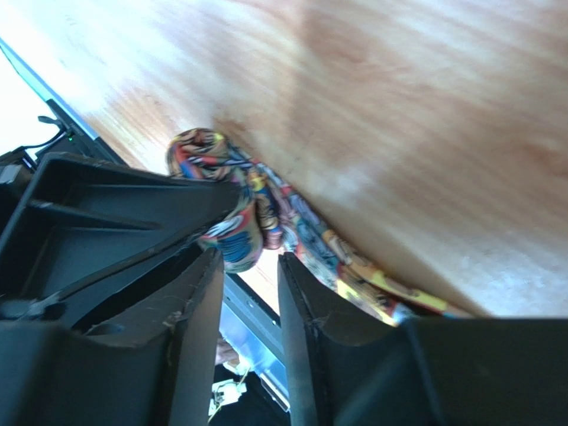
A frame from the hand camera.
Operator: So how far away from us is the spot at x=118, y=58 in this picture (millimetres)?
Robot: 207 millimetres.
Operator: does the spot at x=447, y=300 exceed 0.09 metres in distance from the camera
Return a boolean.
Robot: True
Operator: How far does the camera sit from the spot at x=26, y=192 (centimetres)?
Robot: 13.7 centimetres.
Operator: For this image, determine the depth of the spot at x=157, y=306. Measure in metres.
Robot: 0.085 metres.
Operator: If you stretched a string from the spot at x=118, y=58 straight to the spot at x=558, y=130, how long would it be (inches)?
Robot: 8.3 inches.
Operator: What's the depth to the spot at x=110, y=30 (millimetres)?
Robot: 188 millimetres.
